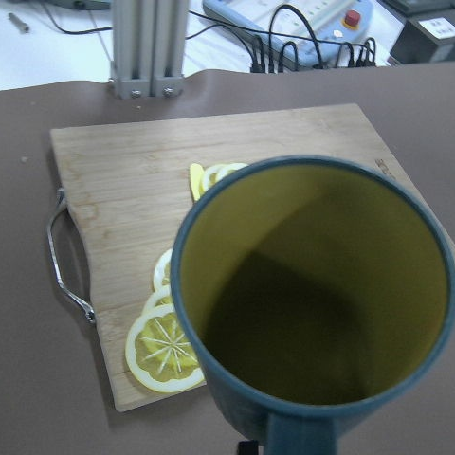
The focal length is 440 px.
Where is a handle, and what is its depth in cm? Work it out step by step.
Pixel: (292, 435)
Edges: (267, 434), (336, 434)
Size in the image = 336 - 267 = 69 px
Physical size: about 1.5 cm
Distance = focal length * physical size / size in the image = 440 * 1.5 / 69 = 9.6 cm
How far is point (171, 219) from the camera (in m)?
0.355
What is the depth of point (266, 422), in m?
0.106
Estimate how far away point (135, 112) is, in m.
0.426
